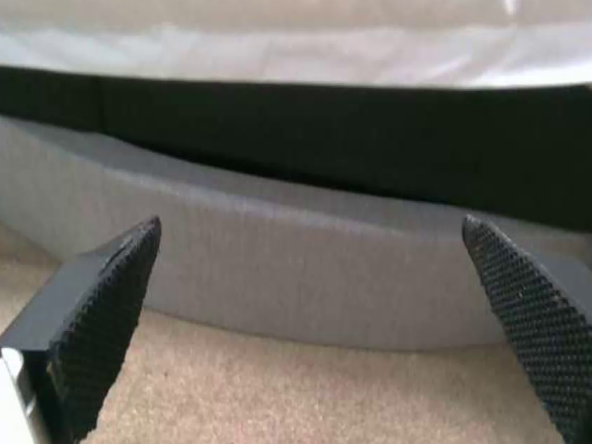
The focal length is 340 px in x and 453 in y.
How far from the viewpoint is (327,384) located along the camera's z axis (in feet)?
1.441

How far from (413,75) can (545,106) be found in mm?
137

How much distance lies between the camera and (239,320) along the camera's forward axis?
0.452 m

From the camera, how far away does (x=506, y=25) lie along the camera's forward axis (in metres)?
0.252

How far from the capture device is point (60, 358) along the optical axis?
6.6cm

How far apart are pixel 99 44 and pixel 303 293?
0.280 m

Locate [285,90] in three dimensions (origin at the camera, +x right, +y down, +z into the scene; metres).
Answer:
(-0.010, -0.089, 0.307)

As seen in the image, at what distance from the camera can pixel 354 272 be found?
0.386 metres

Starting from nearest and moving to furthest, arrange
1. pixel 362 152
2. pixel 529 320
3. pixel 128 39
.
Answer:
pixel 529 320
pixel 128 39
pixel 362 152

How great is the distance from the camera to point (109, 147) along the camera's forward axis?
387mm

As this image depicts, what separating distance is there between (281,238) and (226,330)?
163 mm

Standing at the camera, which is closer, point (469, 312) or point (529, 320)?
point (529, 320)

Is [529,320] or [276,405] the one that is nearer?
[529,320]

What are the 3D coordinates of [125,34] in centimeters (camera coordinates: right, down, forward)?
(-14.3, -11.7, 27.7)

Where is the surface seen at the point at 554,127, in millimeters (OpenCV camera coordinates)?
(241, -66, 328)

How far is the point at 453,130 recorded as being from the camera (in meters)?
0.324

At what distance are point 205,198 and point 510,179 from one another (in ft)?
1.046

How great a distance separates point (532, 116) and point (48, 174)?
54.0 cm

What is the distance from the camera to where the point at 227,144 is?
0.355 m

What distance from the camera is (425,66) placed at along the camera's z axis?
0.886 feet

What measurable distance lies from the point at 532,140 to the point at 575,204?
108 millimetres

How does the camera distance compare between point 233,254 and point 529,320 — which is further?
point 233,254

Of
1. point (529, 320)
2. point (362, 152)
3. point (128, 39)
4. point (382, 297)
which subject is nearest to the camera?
point (529, 320)
